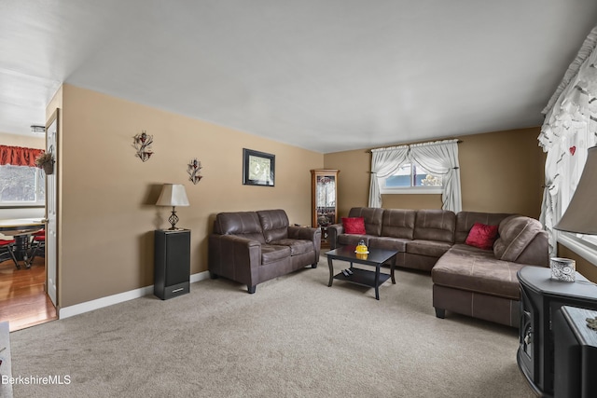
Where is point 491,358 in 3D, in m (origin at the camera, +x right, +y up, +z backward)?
(1.53, -1.26, -1.98)

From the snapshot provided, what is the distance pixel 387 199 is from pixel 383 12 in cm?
452

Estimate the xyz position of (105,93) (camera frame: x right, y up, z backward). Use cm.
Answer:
(-222, 122, -288)

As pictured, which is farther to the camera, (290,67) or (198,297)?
(198,297)

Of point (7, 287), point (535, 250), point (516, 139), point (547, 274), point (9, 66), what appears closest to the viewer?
point (547, 274)

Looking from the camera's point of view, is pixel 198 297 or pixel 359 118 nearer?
pixel 198 297

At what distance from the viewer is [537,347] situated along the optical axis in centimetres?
155

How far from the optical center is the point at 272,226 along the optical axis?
455 centimetres

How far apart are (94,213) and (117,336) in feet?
4.55

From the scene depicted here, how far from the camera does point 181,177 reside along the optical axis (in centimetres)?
363

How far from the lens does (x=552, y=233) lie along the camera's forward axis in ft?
10.1

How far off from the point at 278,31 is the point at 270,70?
0.58 meters

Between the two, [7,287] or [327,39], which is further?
[7,287]

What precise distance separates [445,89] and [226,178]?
3331 mm

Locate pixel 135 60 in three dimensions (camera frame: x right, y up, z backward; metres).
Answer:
(-1.43, 1.22, -2.20)

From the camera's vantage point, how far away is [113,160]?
297 centimetres

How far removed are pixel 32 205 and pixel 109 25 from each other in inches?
217

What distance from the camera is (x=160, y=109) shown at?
3.39 m

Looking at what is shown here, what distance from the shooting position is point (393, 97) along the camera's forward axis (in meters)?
3.00

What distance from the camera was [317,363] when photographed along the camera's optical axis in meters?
1.90

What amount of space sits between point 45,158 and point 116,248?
4.22 ft

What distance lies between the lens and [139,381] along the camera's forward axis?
1.70m

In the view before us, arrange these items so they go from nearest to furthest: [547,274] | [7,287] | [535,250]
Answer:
[547,274] → [535,250] → [7,287]
